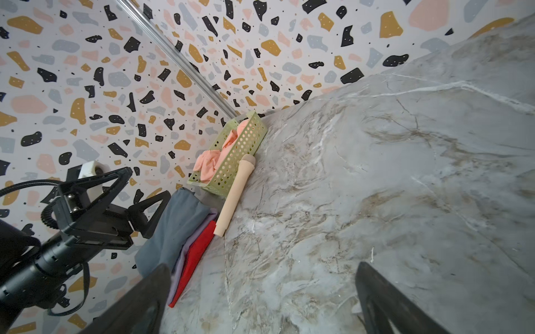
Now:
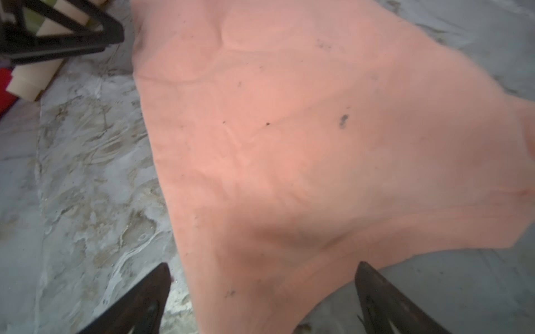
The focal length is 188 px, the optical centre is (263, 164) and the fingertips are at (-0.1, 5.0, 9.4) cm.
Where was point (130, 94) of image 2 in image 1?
[271, 229]
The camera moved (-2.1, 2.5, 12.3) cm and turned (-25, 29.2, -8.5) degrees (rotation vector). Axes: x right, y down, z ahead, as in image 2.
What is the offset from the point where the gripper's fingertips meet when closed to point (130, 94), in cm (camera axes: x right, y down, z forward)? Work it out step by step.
In image 1: (271, 229)
Lens distortion: small, but non-square pixels can throw off triangulation
Estimated depth ≈ 23.3 cm
Right of the camera ≈ -16.5 cm
Down from the camera ≈ -8.2 cm
From the fingertips = (right, down, depth) - fingertips = (-16.5, -8.2, 23.3) - (-0.1, 5.0, 9.4) = (-16.4, -13.2, 13.9) cm
Would closing now pinch that exact spot? no
